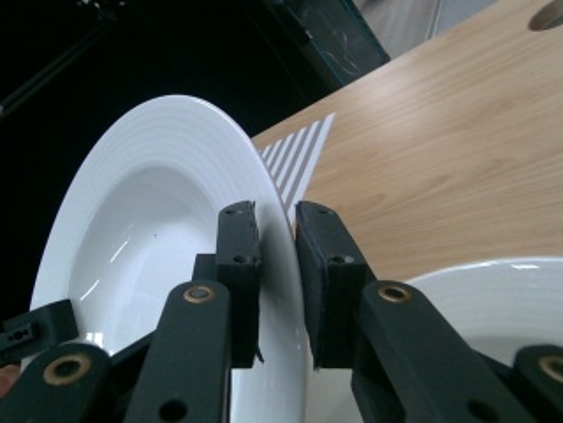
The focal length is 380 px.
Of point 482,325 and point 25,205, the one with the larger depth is point 25,205.
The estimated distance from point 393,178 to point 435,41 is 215 millimetres.
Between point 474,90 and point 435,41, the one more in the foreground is point 474,90.
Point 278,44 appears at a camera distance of 1409 millimetres.
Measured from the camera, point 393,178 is 325 millimetres away.
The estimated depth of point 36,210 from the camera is 1012 millimetres.
